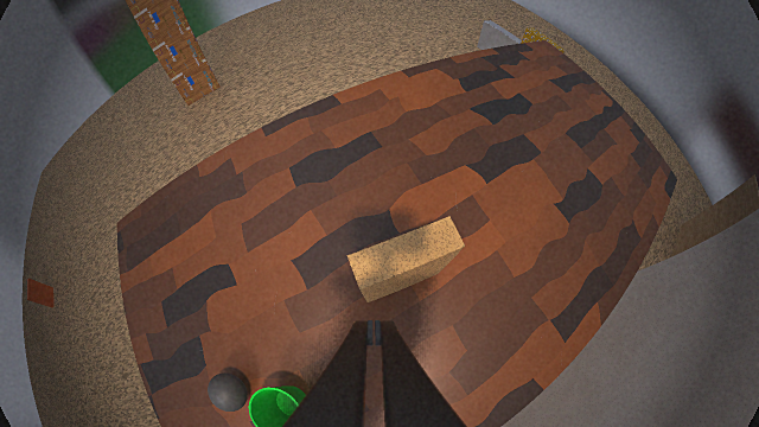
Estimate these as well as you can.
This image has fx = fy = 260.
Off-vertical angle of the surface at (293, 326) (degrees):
90
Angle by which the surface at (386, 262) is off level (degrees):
0
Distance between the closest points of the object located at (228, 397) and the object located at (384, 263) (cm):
24.7
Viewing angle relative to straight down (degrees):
24
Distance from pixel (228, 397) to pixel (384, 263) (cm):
31.7
